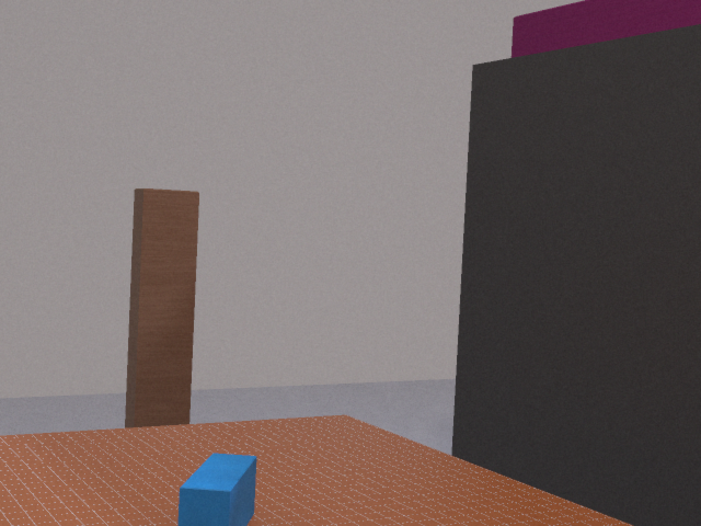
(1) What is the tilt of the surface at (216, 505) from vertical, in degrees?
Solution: 0
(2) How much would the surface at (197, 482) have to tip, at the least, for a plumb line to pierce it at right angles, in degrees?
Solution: 1
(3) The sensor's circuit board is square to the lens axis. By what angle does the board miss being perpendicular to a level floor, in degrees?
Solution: 2
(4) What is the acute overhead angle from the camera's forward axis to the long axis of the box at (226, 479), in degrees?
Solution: 5
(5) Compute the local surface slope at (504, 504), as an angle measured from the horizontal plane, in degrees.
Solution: 0
